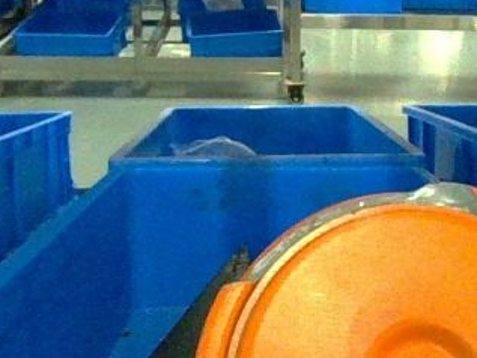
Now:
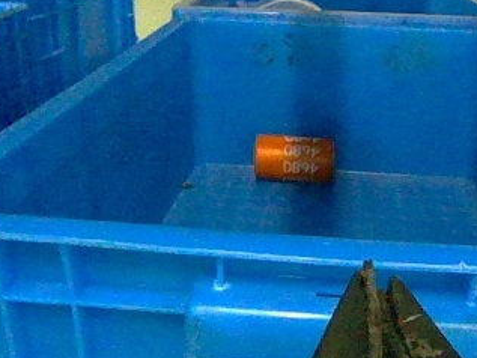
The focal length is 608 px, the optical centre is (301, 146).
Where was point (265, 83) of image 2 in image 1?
[199, 226]
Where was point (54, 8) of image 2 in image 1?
out of view
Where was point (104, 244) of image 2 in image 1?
out of view
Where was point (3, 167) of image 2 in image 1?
out of view
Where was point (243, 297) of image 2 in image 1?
out of view
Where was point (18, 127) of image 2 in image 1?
out of view
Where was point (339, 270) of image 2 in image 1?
out of view
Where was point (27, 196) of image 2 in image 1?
out of view
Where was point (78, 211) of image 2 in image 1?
out of view
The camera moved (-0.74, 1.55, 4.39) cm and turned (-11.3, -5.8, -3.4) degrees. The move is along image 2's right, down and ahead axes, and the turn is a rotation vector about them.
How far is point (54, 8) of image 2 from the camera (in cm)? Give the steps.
In image 1: out of view, so can't triangulate
Depth: about 73.1 cm
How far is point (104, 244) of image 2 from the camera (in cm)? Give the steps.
In image 1: out of view, so can't triangulate
Depth: about 19.4 cm
